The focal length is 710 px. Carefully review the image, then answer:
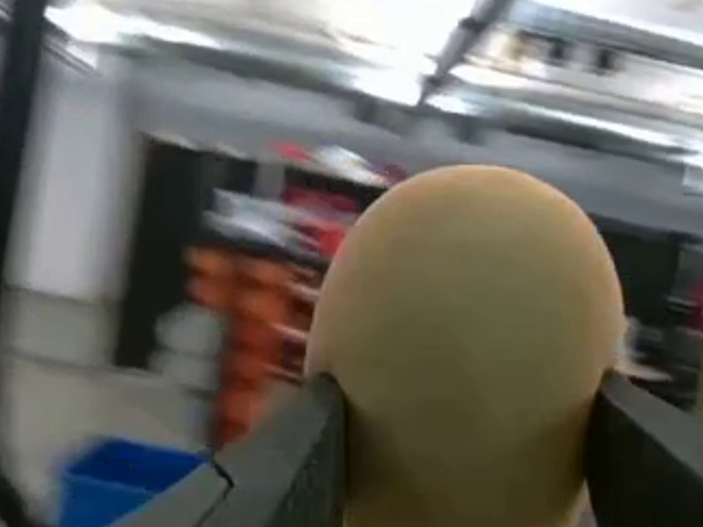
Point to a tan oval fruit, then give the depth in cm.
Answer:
(467, 376), 9.5 cm

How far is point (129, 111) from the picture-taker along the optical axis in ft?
17.515

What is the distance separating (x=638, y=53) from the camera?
13.641 ft

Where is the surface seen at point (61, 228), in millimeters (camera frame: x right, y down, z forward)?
(-2143, -256, 5351)

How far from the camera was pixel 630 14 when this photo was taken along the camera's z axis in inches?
156.71

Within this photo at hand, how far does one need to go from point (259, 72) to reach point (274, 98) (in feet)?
0.705

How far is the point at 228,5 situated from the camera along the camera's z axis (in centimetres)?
459.0

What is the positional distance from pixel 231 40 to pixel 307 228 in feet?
9.007

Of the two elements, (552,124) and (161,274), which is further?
(552,124)

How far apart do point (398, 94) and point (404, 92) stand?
58mm

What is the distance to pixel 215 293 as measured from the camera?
271.3 cm

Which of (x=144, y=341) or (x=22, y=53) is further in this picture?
(x=144, y=341)

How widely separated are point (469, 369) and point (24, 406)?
158.72 inches

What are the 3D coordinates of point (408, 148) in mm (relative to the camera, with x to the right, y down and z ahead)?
(443, -867, 5326)

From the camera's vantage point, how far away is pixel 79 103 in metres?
5.340

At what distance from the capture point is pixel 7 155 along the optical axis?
55.9 centimetres

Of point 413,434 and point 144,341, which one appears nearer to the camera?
point 413,434

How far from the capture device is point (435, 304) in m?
0.096
